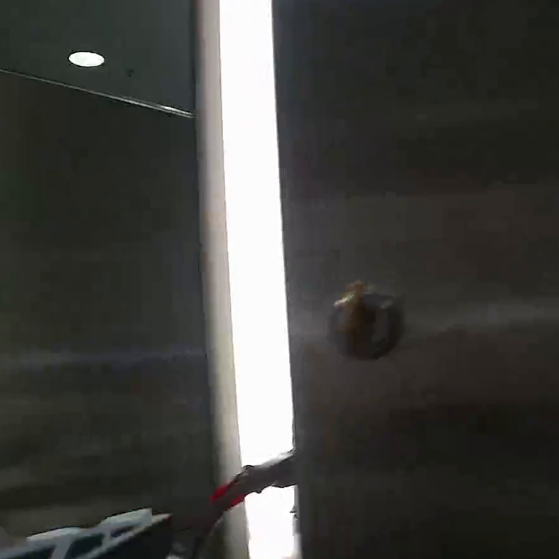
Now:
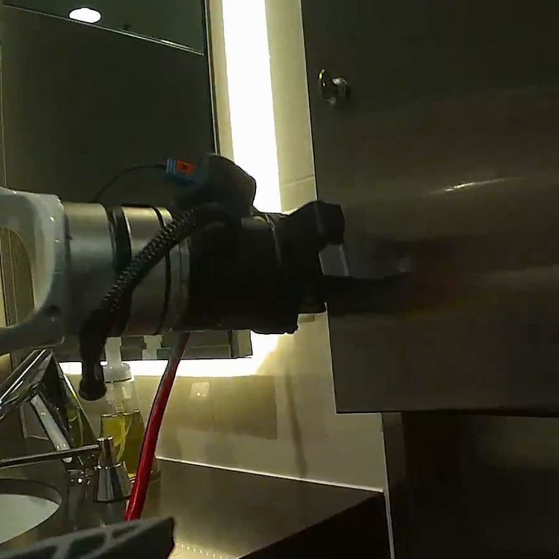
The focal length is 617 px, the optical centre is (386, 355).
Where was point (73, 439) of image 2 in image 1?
out of view
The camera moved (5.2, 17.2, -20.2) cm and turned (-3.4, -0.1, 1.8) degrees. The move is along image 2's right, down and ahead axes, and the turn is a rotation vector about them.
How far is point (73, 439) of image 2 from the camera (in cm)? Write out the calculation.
Match in image 1: out of view, so can't triangulate
Depth by eye ~ 79.6 cm
